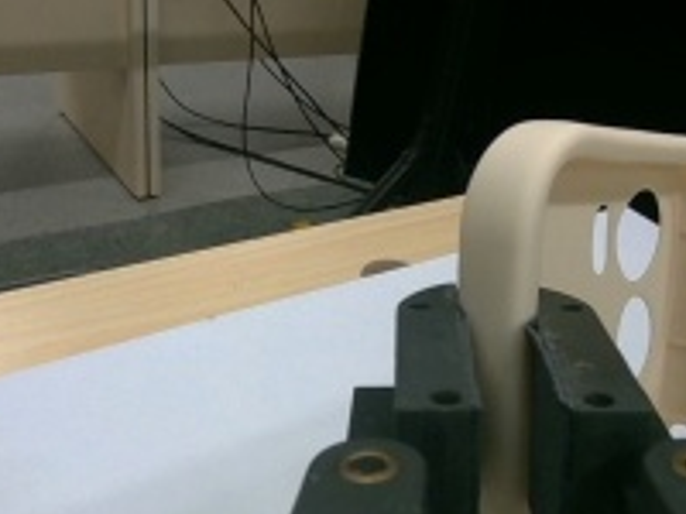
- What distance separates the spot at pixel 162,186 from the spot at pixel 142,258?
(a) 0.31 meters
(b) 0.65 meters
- (a)
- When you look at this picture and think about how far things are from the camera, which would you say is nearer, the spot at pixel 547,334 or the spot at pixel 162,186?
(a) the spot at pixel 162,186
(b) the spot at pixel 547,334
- (b)
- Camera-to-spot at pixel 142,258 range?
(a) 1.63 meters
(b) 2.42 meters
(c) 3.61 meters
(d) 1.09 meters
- (a)
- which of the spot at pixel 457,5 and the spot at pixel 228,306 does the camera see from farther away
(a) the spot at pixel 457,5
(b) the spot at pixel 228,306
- (a)
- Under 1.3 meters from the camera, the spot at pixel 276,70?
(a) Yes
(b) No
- (b)
